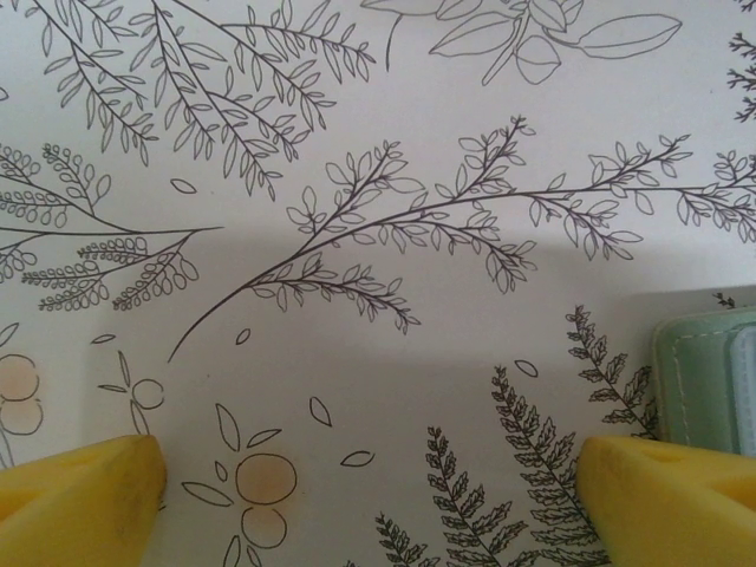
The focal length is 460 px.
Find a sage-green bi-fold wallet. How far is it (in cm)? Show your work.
Pixel: (704, 353)
Edge pixels: (704, 314), (704, 447)
Span in the image = 447 − 314 = 133 px
Physical span ≈ 2.4 cm
Depth = focal length × physical span ÷ span in the image = 460 × 2.4 ÷ 133 = 8.3 cm
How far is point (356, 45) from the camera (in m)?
0.095
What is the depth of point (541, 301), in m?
0.093
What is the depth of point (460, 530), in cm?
9.3
